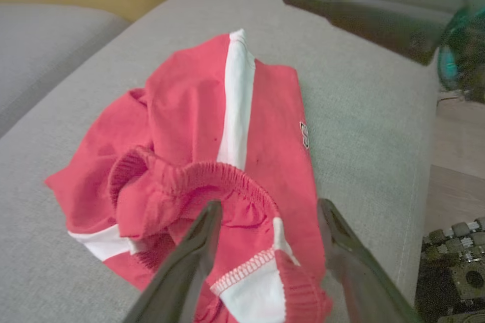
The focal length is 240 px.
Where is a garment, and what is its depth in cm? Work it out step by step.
Pixel: (210, 122)
Edge pixels: (66, 223), (315, 185)
Apparent size = √((315 − 66)² + (223 − 185)²) = 252 px
Real size ≈ 18.4 cm
Distance = focal length × real size ÷ apparent size = 240 × 18.4 ÷ 252 = 17.5 cm
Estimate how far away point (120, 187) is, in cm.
15.3
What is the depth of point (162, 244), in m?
0.158
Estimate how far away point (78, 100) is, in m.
0.295
